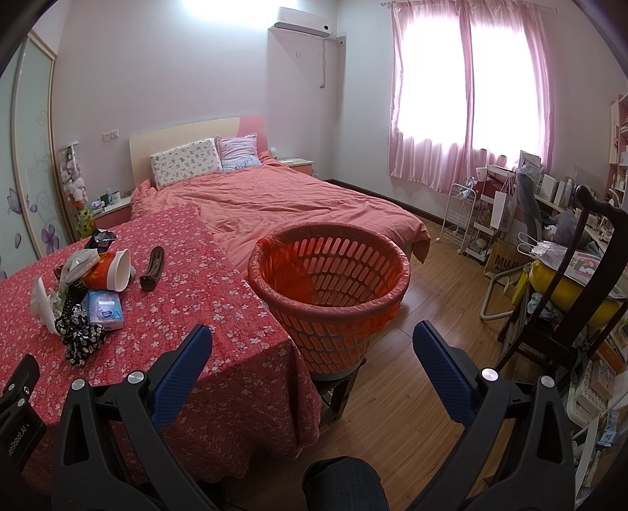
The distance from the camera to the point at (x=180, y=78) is 5 ft.
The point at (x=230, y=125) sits 7 ft from the camera.
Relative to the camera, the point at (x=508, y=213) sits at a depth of 4 ft.
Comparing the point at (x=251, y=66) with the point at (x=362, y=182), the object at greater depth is the point at (x=362, y=182).
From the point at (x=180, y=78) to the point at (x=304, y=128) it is 5 ft.
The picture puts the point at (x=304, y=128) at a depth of 9 ft.
